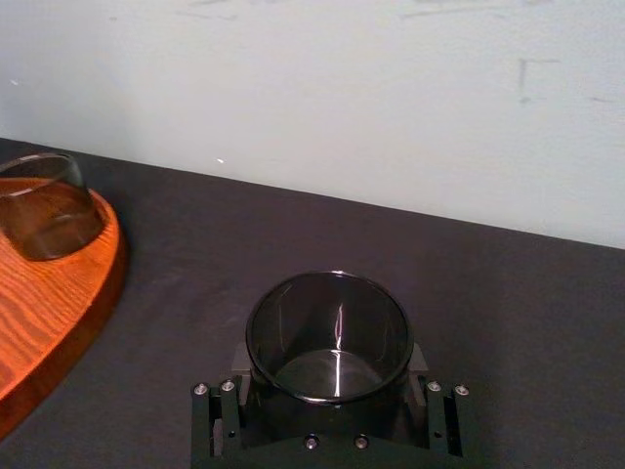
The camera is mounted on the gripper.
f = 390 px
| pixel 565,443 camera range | 177 millimeters |
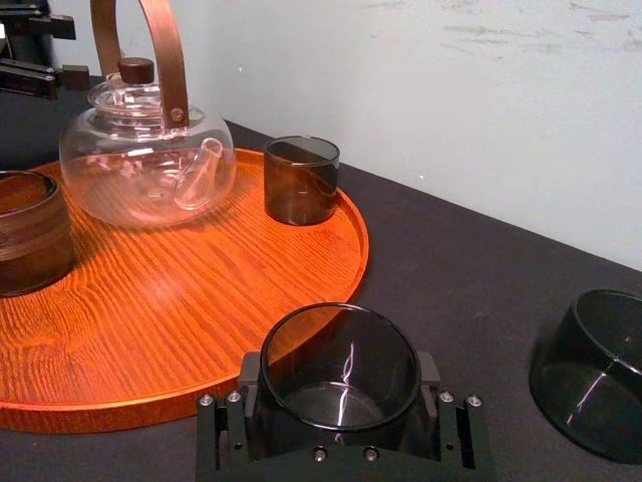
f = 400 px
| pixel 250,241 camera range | 333 millimeters |
